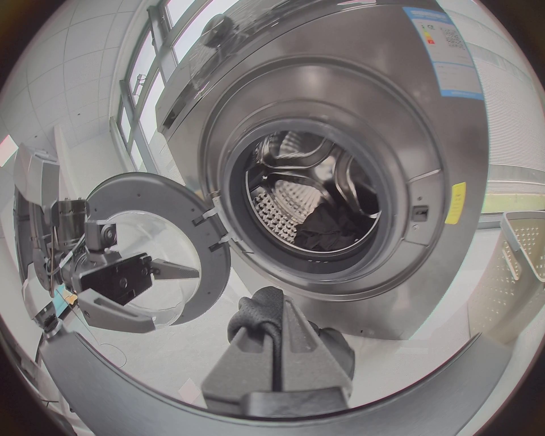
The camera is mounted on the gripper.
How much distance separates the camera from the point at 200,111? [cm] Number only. 21.6
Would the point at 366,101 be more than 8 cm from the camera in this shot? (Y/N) Y.
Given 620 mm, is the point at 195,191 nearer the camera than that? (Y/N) Y.
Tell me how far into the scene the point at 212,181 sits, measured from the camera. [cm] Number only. 31.3
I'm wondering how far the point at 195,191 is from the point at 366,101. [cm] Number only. 39.3
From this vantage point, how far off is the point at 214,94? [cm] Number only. 18.4
